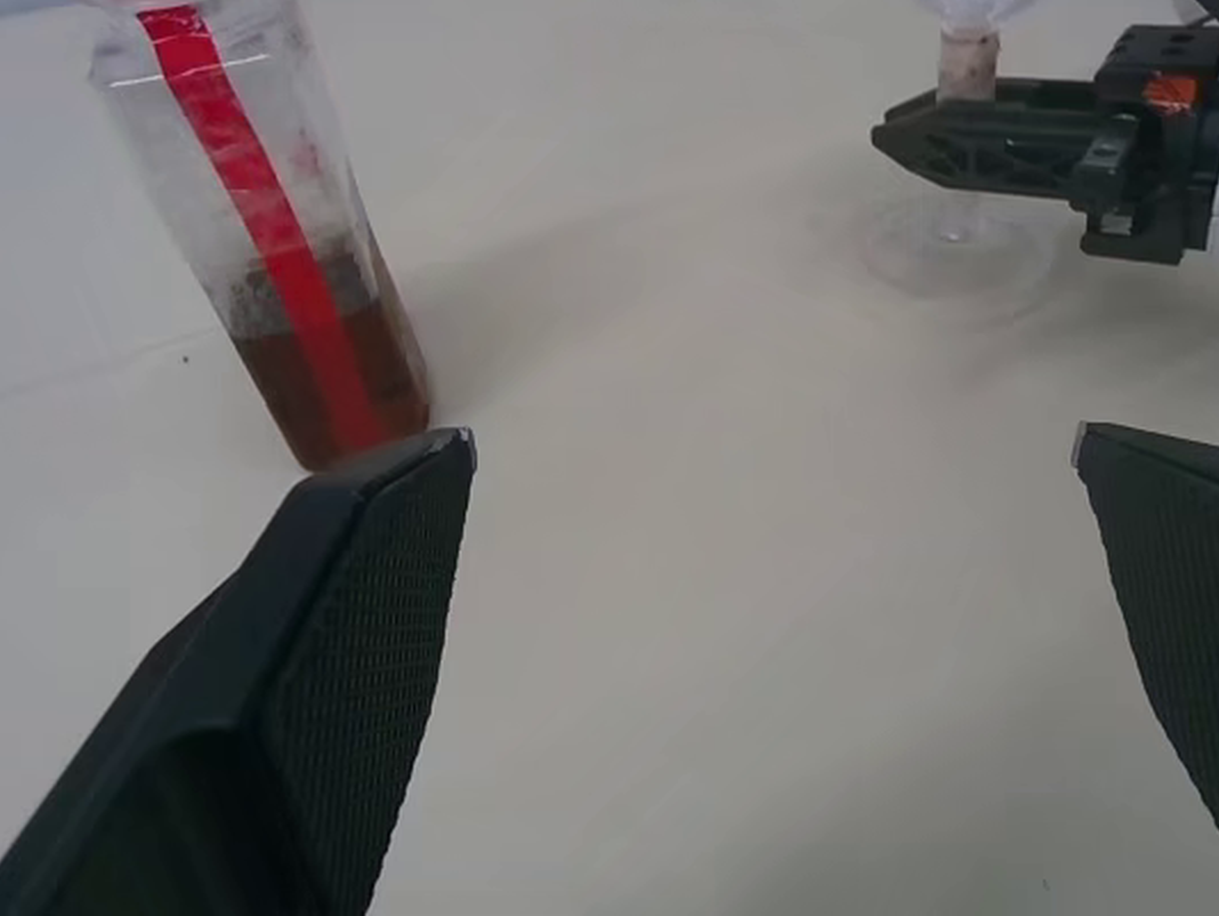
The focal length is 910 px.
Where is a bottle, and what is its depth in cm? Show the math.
Pixel: (204, 69)
Edge pixels: (152, 195), (335, 130)
Size in the image = √((335 - 152)² + (195 - 130)²) = 194 px
Physical size ≈ 4.4 cm
Distance from the camera = focal length · physical size / size in the image = 910 · 4.4 / 194 = 20.6 cm
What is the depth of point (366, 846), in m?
0.069
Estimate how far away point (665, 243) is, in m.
0.358
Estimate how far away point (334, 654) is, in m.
0.065
